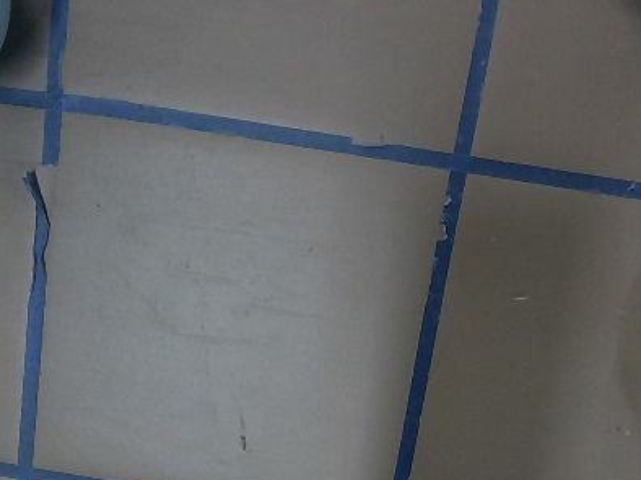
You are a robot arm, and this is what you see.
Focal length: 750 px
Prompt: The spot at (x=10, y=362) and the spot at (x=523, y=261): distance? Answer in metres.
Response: about 0.326 m

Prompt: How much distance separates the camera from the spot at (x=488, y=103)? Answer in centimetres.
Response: about 43.9 cm

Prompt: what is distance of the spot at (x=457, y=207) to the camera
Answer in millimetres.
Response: about 449 mm

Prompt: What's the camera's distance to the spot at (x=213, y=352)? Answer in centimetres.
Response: about 47.1 cm

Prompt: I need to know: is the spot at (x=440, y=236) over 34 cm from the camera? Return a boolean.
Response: true

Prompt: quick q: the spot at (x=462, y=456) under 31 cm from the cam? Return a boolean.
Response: false

